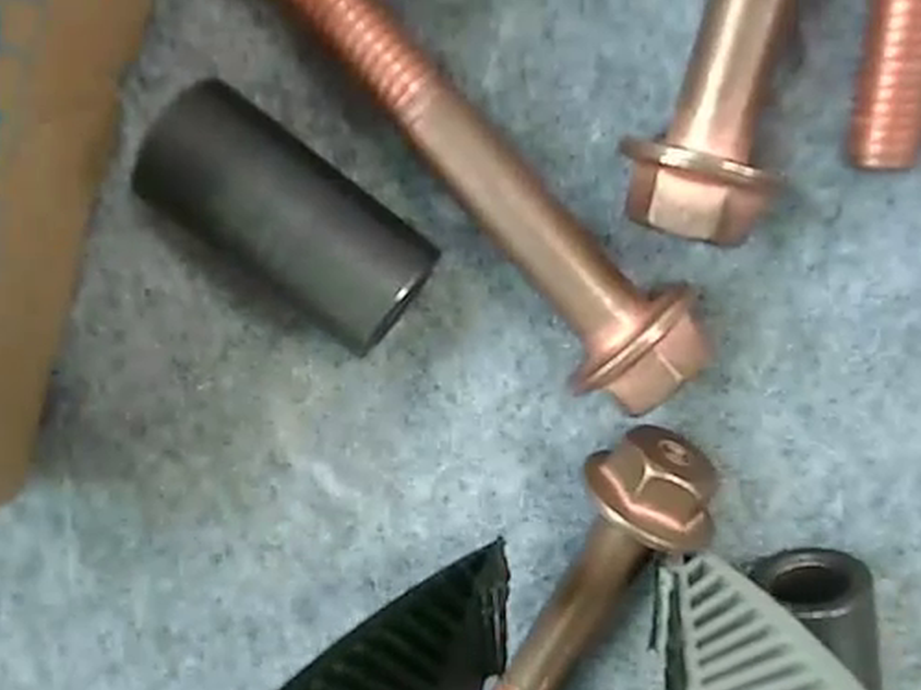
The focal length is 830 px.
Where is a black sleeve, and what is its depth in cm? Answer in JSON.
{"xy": [279, 214], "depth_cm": 9.8}
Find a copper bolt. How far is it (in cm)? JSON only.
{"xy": [602, 583], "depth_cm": 12.3}
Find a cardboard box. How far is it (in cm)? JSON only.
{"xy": [19, 229], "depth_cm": 9.7}
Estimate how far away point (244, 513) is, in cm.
13.0
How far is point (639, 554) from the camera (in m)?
0.122
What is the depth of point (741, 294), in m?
0.111
